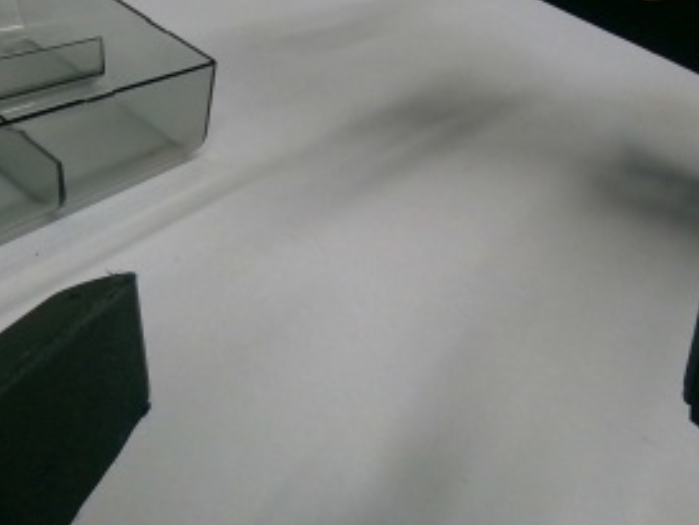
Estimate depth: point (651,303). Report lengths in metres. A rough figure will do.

Somewhere near 0.24m.

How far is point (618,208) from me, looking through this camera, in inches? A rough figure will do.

Around 11in.

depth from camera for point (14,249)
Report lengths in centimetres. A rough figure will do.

Depth: 18cm.

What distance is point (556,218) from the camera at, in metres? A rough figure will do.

Around 0.27m.

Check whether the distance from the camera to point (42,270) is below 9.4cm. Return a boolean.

False

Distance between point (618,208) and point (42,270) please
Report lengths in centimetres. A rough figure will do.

It comes to 27cm.

